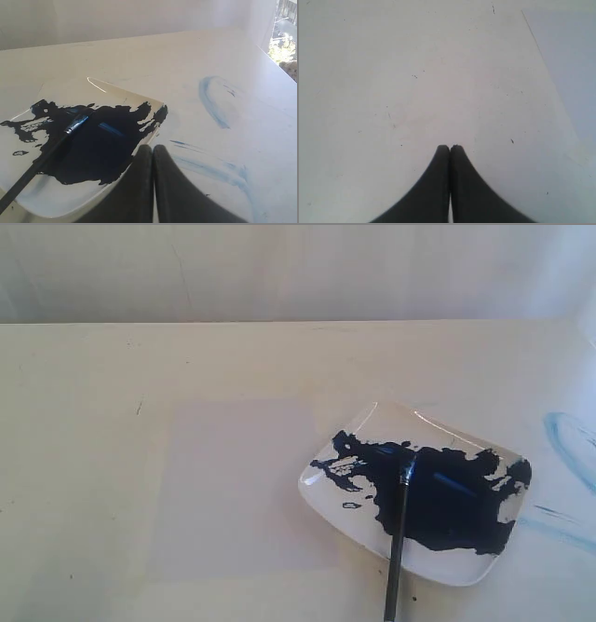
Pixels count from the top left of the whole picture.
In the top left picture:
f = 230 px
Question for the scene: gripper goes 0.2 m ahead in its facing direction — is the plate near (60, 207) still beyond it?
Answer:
no
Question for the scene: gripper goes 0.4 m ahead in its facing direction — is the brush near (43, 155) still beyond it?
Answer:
no
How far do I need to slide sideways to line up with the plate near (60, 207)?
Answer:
4.0 in to the left
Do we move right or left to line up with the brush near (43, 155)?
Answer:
left
